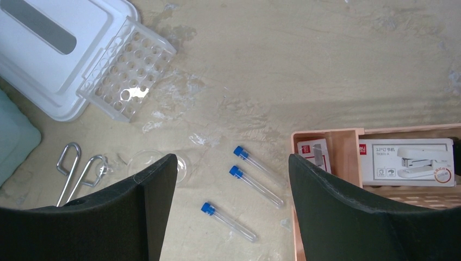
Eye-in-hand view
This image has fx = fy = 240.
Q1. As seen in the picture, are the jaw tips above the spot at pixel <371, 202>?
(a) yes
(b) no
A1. a

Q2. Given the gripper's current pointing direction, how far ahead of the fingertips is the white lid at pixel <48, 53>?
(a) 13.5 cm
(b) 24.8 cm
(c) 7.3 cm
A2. b

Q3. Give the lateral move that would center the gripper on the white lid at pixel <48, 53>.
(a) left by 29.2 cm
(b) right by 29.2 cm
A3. a

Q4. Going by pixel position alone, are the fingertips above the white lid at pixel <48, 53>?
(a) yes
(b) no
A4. b

